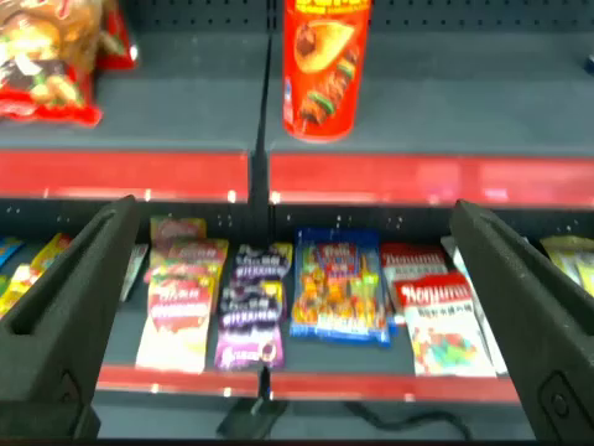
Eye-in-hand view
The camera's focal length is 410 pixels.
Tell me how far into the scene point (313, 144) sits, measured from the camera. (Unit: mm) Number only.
356

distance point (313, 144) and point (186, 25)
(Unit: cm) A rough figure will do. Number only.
34

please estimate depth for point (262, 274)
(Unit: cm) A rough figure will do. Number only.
75

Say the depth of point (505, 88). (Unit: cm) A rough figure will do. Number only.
45

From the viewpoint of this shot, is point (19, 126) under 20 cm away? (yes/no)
no

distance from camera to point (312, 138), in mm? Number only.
361

